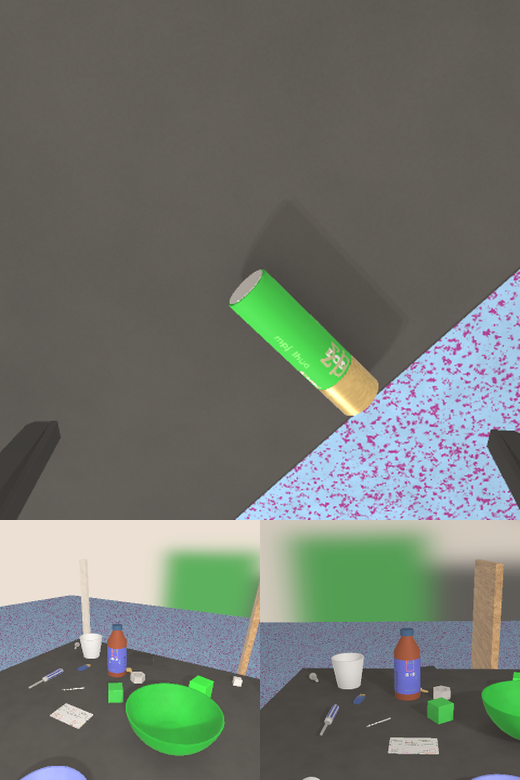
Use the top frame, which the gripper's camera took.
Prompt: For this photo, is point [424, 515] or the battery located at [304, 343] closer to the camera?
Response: The battery located at [304, 343]

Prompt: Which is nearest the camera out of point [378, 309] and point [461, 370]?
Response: Point [378, 309]

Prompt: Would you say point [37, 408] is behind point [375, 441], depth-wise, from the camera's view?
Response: No

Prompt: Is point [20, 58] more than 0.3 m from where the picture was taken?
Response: No

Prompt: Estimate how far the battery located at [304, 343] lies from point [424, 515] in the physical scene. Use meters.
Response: 1.100 m

